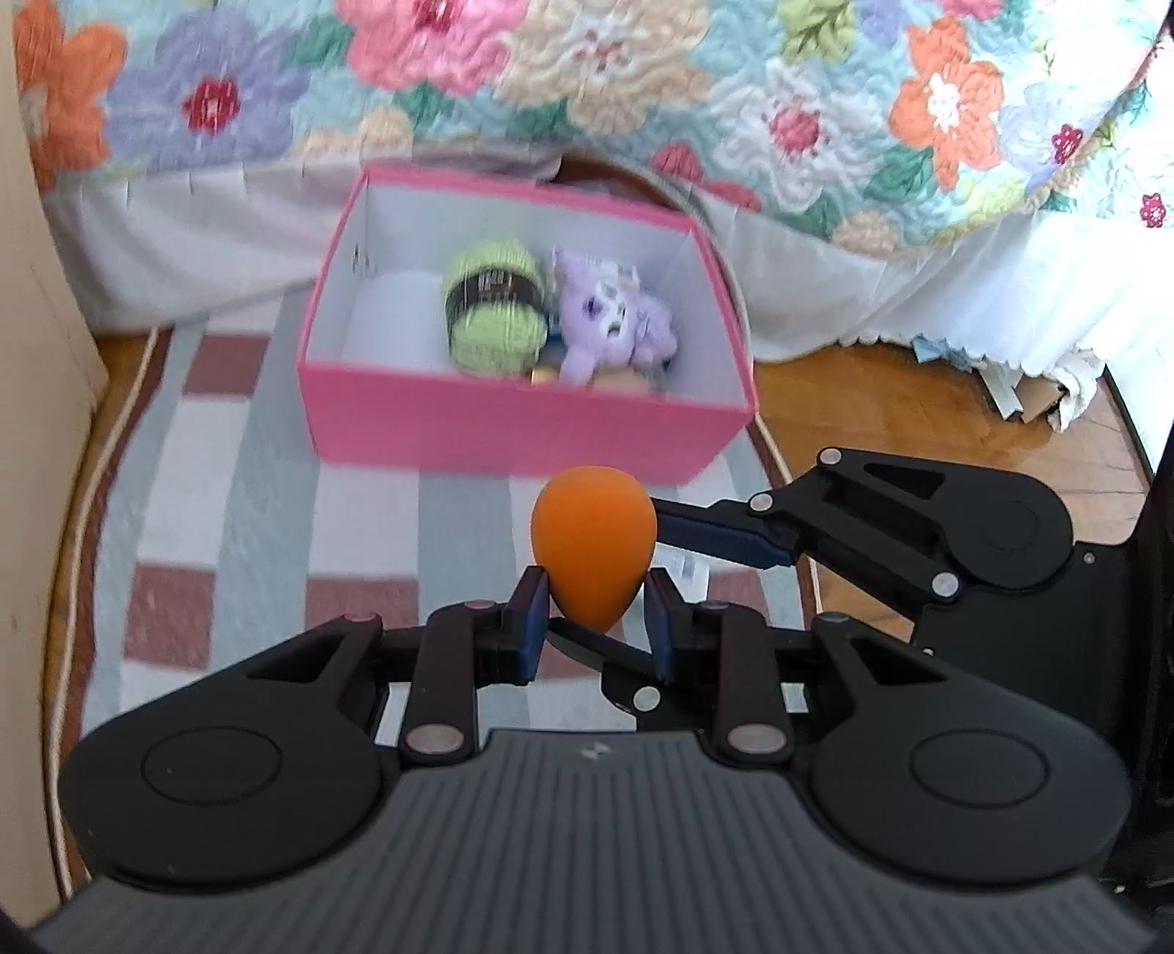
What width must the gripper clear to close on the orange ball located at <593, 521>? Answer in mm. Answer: That'd be about 36mm.
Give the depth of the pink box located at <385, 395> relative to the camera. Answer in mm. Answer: That's 290mm.
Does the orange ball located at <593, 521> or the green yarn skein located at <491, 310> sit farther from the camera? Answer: The green yarn skein, it's more distant.
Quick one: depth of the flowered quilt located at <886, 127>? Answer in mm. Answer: Close to 319mm.
